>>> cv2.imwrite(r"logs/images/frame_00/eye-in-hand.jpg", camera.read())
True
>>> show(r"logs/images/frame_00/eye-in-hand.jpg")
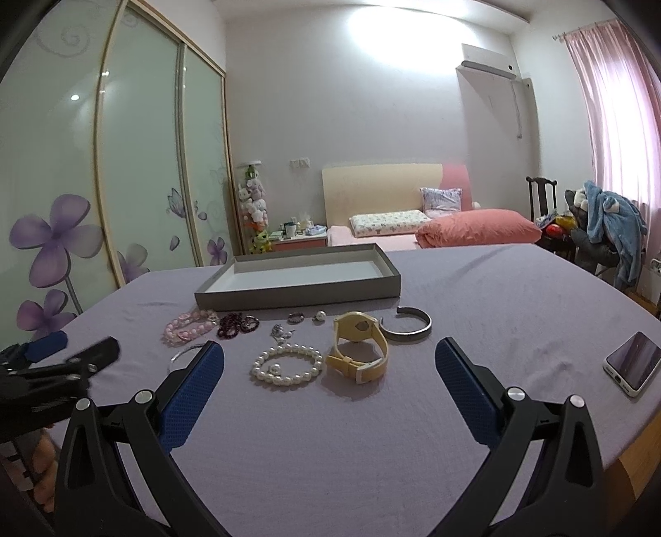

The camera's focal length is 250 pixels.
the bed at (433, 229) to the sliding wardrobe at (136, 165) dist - 167 centimetres
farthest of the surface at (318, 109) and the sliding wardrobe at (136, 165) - The surface at (318, 109)
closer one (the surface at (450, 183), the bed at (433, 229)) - The bed at (433, 229)
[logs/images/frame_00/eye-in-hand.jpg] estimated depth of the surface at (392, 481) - 12 centimetres
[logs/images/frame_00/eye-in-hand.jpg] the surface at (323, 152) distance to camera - 222 centimetres
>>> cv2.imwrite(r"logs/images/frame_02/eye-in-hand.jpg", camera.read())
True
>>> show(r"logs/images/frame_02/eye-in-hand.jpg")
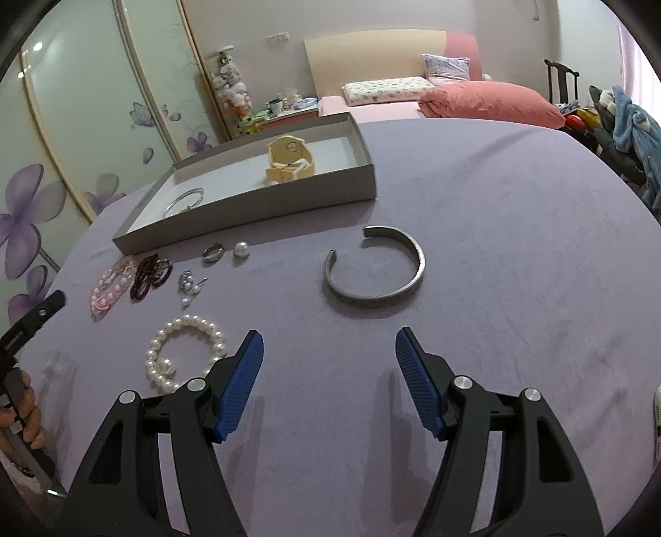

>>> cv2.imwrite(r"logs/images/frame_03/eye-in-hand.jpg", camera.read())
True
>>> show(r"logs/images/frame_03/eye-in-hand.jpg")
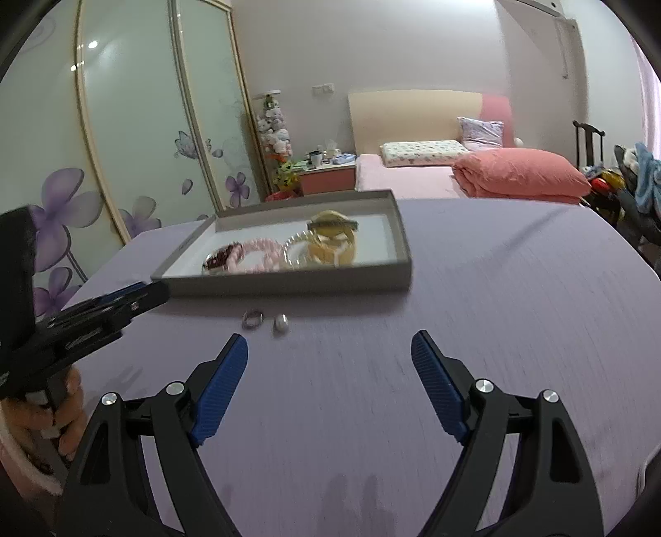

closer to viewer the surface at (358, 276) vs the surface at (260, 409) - The surface at (260, 409)
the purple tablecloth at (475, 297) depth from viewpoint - 22 centimetres
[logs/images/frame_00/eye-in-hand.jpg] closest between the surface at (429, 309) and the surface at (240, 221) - The surface at (429, 309)
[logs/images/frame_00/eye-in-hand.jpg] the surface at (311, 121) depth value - 212 centimetres
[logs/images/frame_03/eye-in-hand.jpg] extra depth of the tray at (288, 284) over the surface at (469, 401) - 19 centimetres
